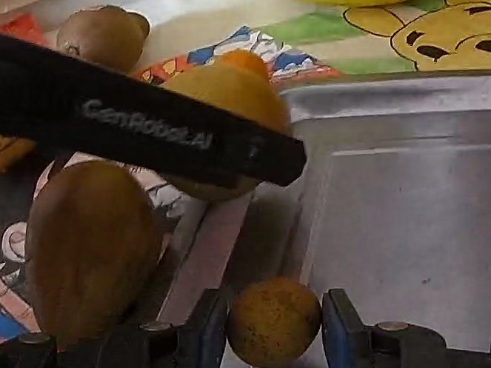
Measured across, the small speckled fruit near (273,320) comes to 0.9 inches.
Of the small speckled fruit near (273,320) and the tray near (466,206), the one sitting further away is the tray.
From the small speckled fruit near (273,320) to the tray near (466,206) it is 4.8 inches.
